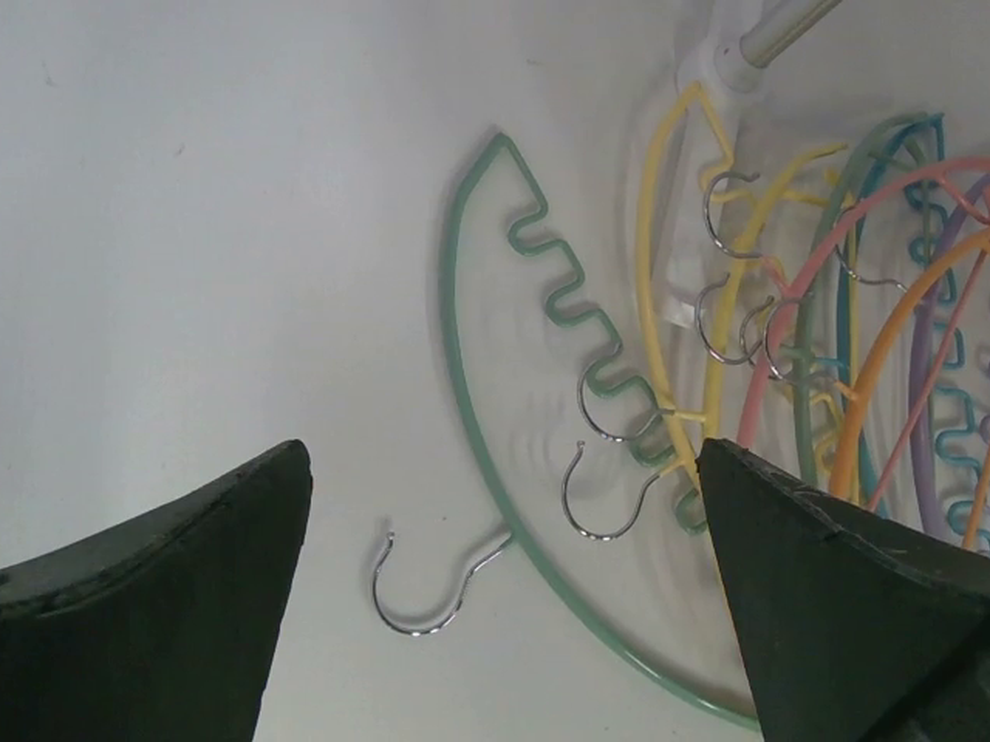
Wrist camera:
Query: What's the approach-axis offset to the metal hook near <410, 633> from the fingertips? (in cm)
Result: 3.3
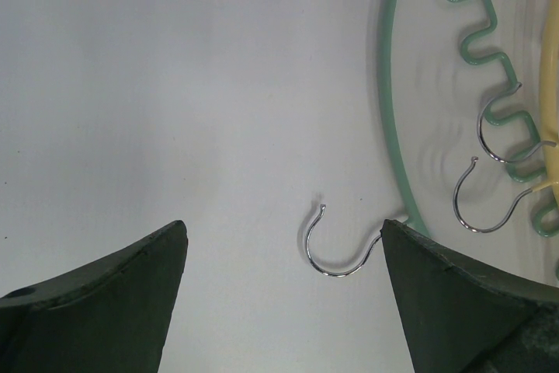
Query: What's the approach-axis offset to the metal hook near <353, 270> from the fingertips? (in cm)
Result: 3.0
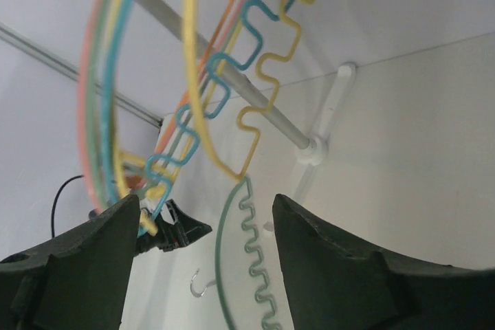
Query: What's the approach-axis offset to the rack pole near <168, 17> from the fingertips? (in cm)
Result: 23.2
